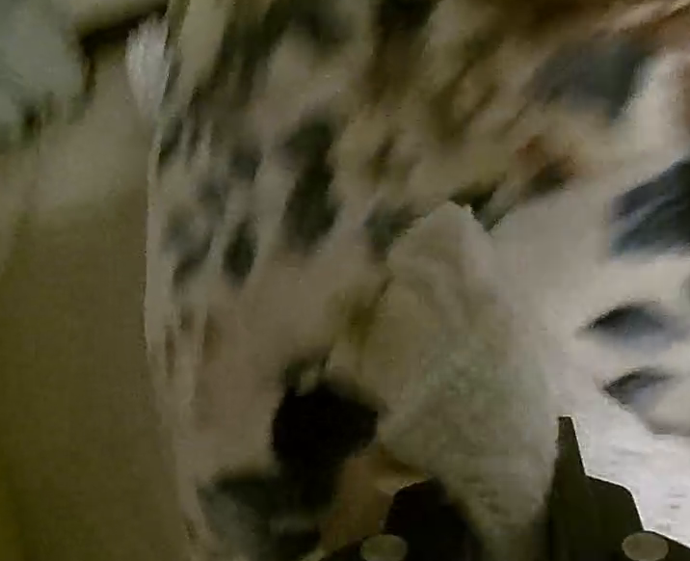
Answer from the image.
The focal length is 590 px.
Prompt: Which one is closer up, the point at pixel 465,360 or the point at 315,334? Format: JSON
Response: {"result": "point at pixel 465,360"}

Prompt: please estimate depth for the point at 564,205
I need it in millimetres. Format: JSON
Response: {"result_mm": 183}

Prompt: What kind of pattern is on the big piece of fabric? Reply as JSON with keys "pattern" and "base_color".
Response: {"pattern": "dark leaf-like patches", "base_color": "off-white"}

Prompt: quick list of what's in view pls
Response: patterned fabric, off-white cloth, black gripper fingers

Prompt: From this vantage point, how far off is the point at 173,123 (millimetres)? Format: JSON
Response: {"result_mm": 250}

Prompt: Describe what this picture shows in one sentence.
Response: A blurry close-up of light fabric with dark, leaf-like patches and a crumpled off-white cloth in front of it, with black gripper fingers at the bottom edge.

